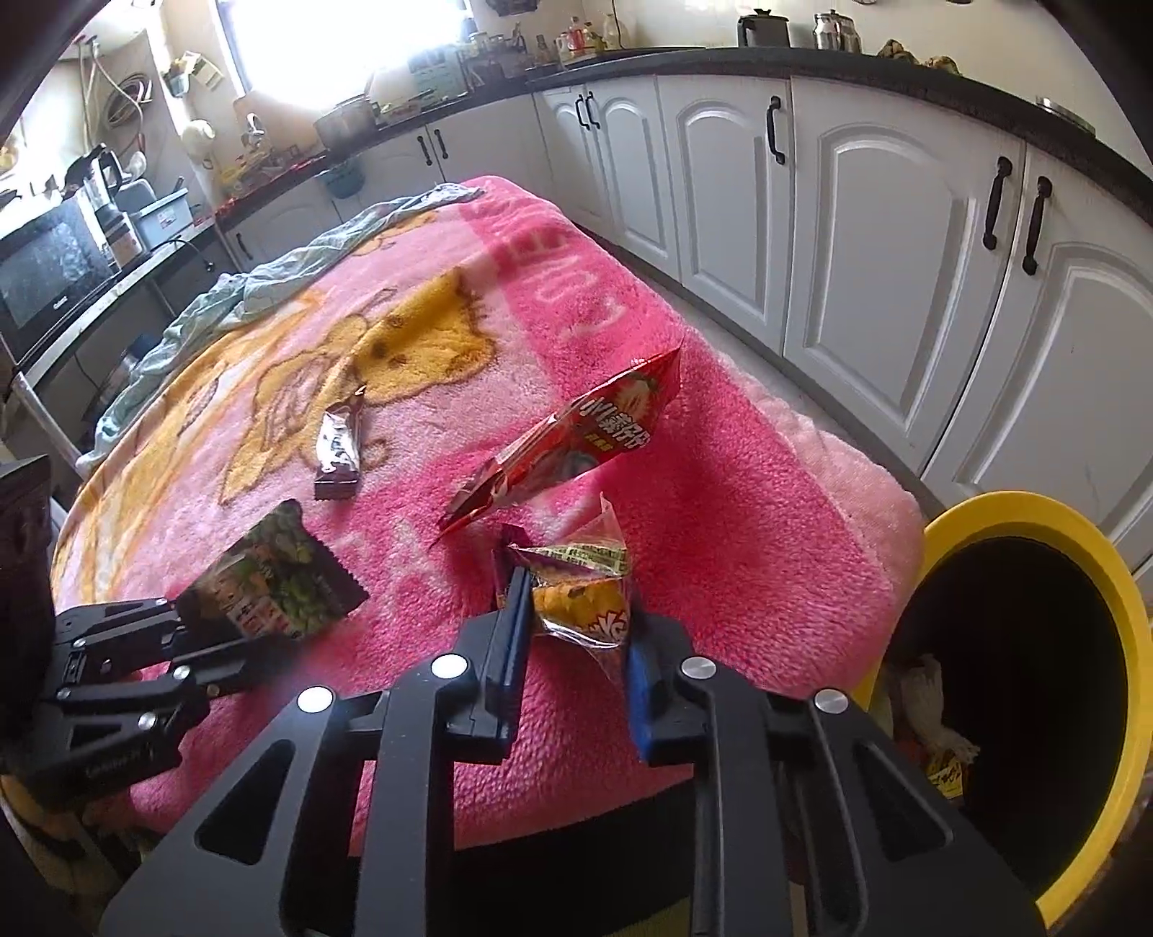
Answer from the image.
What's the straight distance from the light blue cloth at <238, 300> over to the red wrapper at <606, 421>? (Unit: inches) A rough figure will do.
25 in
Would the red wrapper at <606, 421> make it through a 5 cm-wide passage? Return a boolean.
true
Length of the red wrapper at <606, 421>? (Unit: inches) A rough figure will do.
4 in
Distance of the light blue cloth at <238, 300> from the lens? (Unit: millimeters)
472 mm
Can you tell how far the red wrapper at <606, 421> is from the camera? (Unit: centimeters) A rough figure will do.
15 cm
